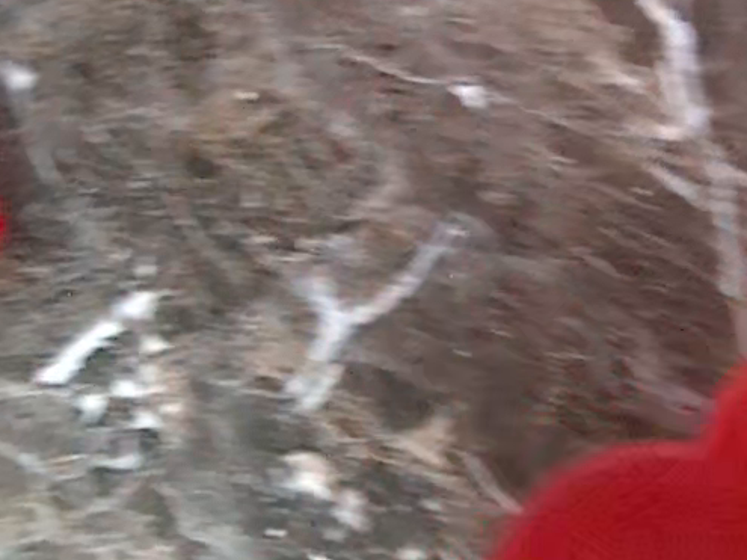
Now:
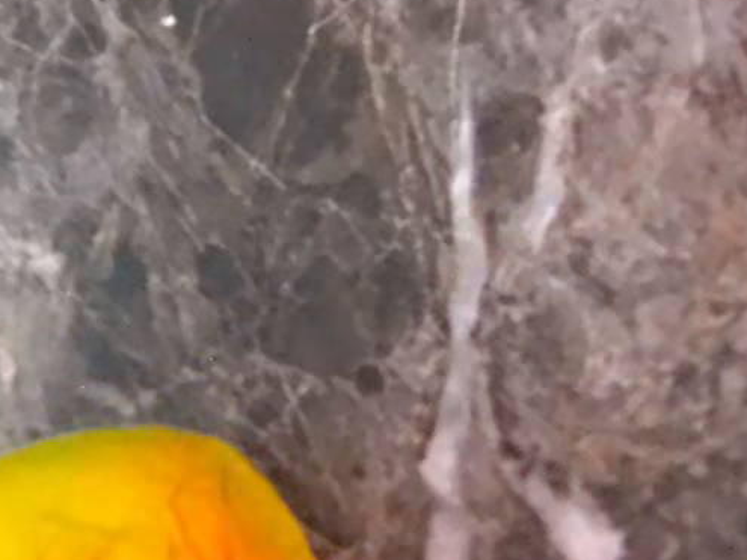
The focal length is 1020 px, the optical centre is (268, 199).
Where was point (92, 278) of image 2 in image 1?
out of view
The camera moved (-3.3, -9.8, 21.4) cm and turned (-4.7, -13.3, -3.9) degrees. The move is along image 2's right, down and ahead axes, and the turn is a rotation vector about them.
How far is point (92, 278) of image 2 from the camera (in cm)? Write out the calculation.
Same point in image 1: out of view, so can't triangulate
Depth by eye ≈ 12.2 cm
